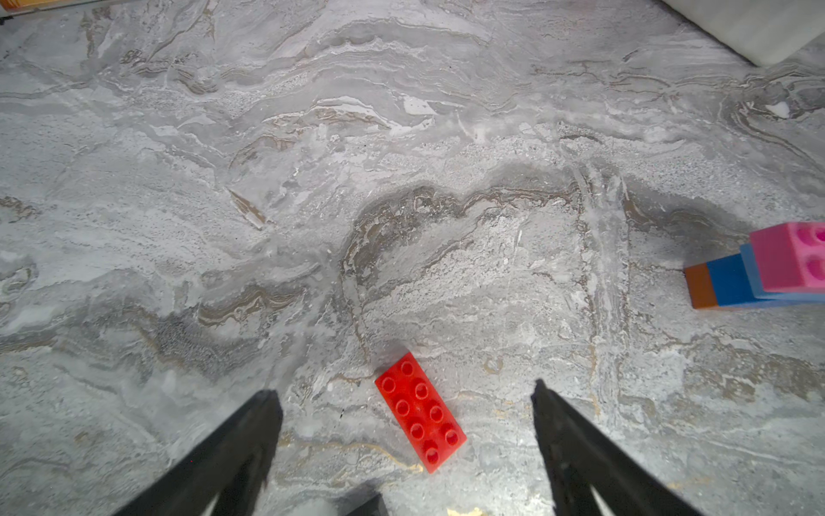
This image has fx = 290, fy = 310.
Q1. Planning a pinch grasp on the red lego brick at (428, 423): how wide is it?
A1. About 3.2 centimetres.

